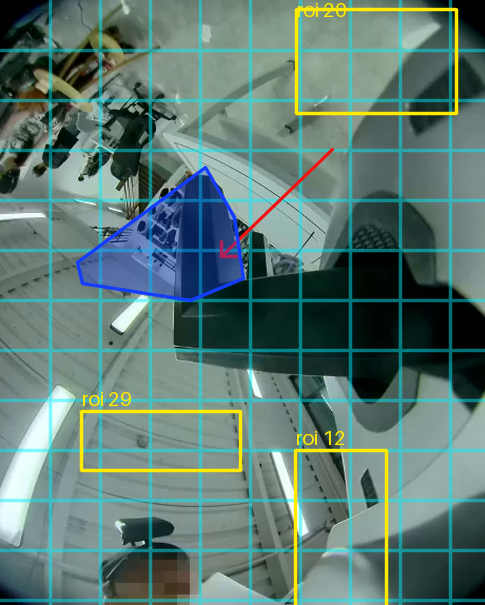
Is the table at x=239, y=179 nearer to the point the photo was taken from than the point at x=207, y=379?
yes

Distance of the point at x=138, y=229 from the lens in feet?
9.7

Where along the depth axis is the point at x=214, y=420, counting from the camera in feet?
6.6

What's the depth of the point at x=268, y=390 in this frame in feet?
12.3

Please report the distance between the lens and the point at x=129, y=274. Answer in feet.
11.5

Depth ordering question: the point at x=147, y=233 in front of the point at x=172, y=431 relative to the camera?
no

